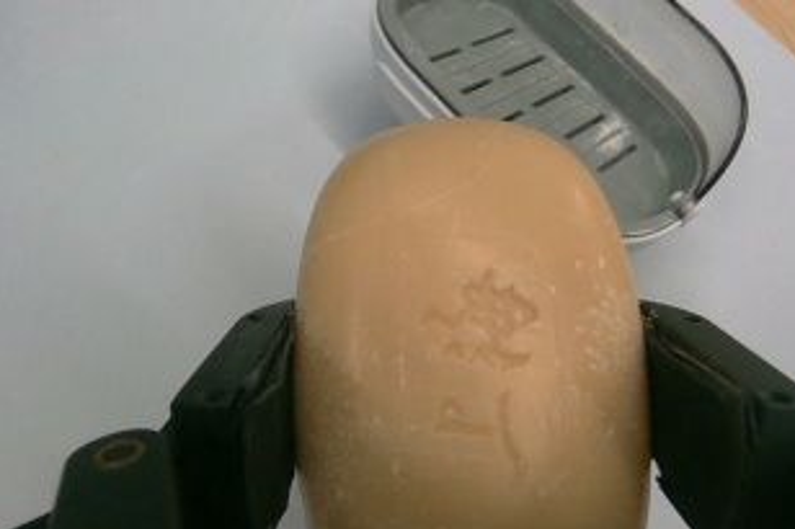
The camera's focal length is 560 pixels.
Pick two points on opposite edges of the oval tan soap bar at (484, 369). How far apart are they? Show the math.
Real size ≈ 4.8 cm
Opposite edges: (298, 369), (644, 369)
Size in pixels = 644 - 298 = 346 px
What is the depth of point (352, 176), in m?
0.082
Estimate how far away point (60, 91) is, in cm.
22.0
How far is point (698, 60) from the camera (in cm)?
17.9
